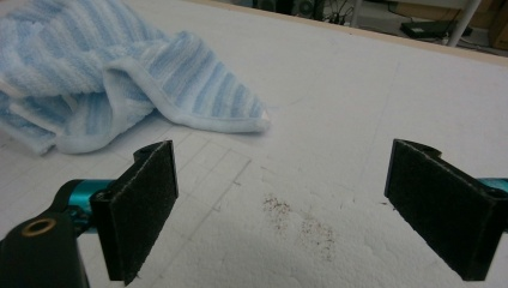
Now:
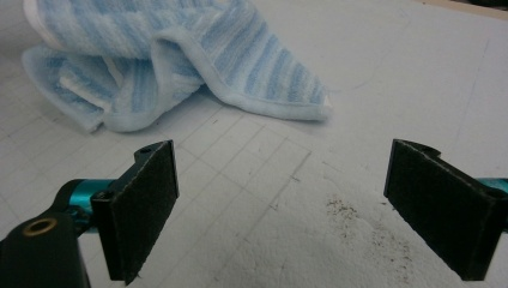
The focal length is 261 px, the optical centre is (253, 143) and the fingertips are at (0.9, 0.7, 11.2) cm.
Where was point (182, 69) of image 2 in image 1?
[135, 94]
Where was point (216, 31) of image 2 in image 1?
[163, 60]
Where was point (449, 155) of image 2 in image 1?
[368, 155]
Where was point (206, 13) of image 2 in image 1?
[154, 45]
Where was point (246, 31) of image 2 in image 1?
[192, 60]
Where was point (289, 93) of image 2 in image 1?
[231, 110]
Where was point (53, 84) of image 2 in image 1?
[2, 110]
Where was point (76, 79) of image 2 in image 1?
[27, 106]
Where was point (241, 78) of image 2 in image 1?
[189, 100]
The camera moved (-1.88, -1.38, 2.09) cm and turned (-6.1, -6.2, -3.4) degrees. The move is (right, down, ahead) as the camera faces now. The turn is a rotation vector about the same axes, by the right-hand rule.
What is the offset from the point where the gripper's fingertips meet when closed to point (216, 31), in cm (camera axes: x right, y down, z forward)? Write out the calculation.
Same point in image 1: (163, 60)
Lens distortion: small
Corrected for the turn = (163, 60) rotated by (6.1, 6.2, 3.4) degrees = (196, 27)
Disparity in x = 196 - 216 = -20 px
Pixels from centre = 196 - 253 = -57 px
Depth = (focal length * move right - pixels from centre * move ahead) / disparity = (261 * (-1.88) - (-57) * 2.09) / (-20) = (-490.68 - (-119.13)) / (-20) = -371.55 / (-20) = 18.6 cm
Right of the camera = (x - centre x) * depth / focal length = (216 - 253) * 18.6 / 261 = -2.6 cm
Down from the camera = (y - centre y) * depth / focal length = (31 - 143) * 18.6 / 261 = -8.0 cm
From the fingertips = (right, down, depth) - fingertips = (-2.6, -8.0, 18.6) - (0.9, 0.7, 11.2) = (-3.5, -8.7, 7.4) cm
Would closing now pinch that exact spot? no
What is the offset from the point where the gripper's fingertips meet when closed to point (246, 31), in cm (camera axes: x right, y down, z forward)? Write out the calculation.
Same point in image 1: (192, 60)
Lens distortion: small
Corrected for the turn = (192, 60) rotated by (6.1, 6.2, 3.4) degrees = (225, 27)
Disparity in x = 225 - 246 = -21 px
Pixels from centre = 225 - 253 = -28 px
Depth = (focal length * move right - pixels from centre * move ahead) / disparity = (261 * (-1.88) - (-28) * 2.09) / (-21) = (-490.68 - (-58.52)) / (-21) = -432.16 / (-21) = 20.6 cm
Right of the camera = (x - centre x) * depth / focal length = (246 - 253) * 20.6 / 261 = -0.6 cm
Down from the camera = (y - centre y) * depth / focal length = (31 - 143) * 20.6 / 261 = -8.8 cm
From the fingertips = (right, down, depth) - fingertips = (-0.6, -8.8, 20.6) - (0.9, 0.7, 11.2) = (-1.5, -9.5, 9.4) cm
Would closing now pinch that exact spot? no
